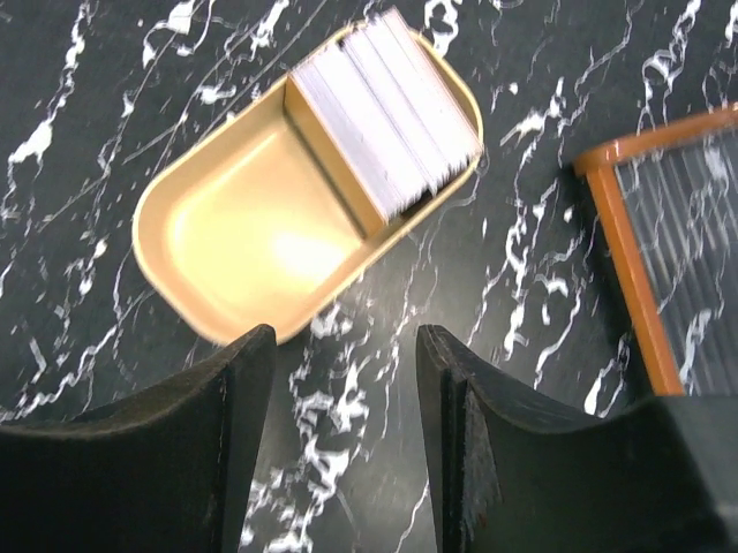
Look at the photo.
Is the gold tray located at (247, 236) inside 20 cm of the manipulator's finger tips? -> Yep
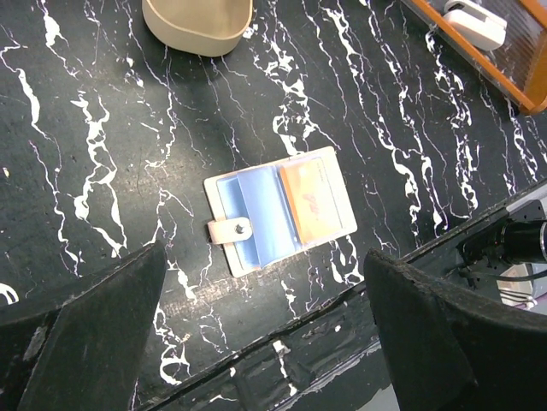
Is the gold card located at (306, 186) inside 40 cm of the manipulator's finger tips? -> Yep
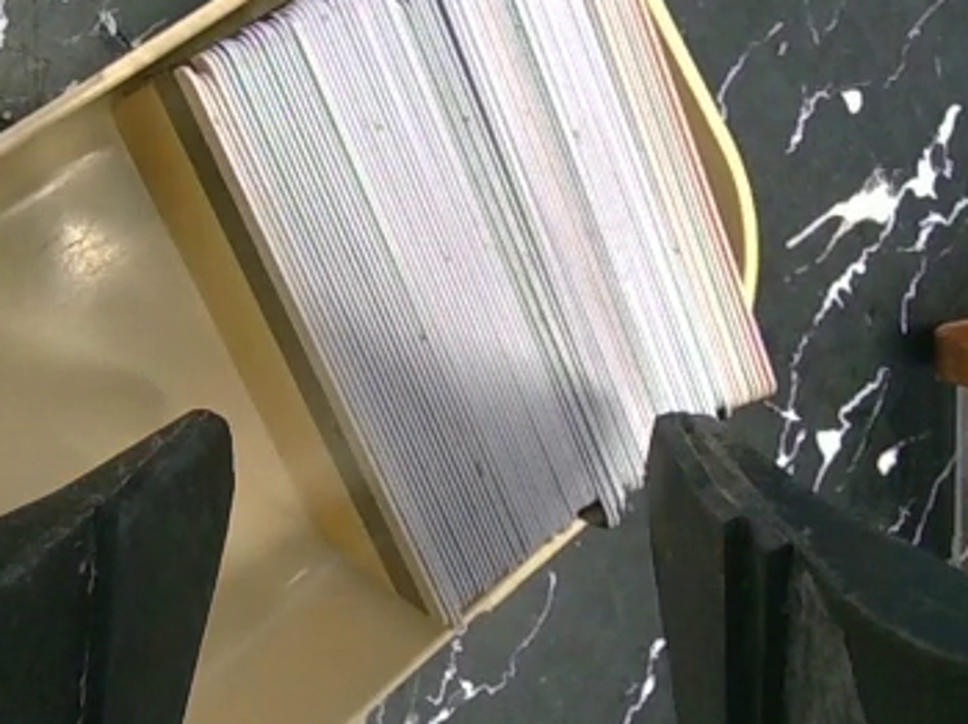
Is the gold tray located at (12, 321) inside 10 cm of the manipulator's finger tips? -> Yep
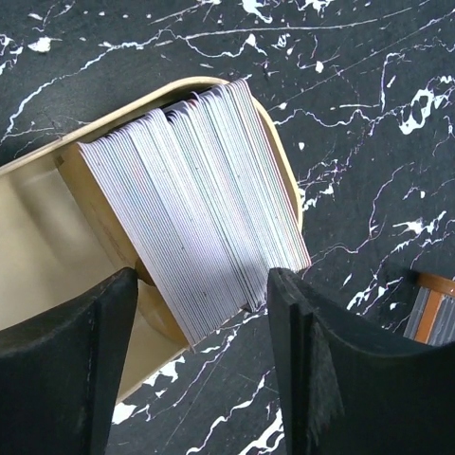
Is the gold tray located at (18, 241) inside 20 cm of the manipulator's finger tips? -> Yep
